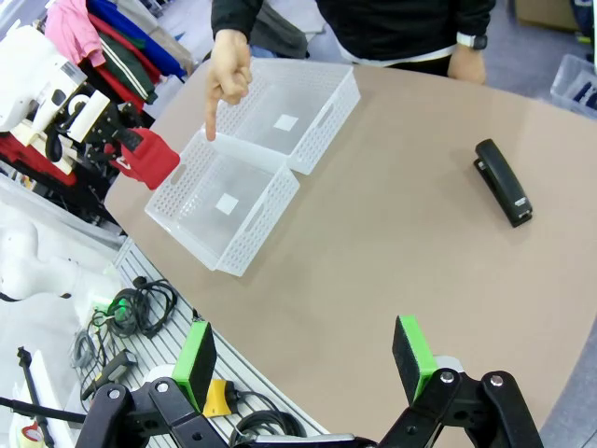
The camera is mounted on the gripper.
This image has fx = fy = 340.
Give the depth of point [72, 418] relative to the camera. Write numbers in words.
fifty-four centimetres
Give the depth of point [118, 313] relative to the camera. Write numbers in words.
eighty-eight centimetres
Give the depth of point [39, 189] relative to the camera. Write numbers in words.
two hundred nine centimetres
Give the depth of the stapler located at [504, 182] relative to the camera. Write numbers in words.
thirty-eight centimetres
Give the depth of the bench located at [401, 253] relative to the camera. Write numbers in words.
forty-six centimetres
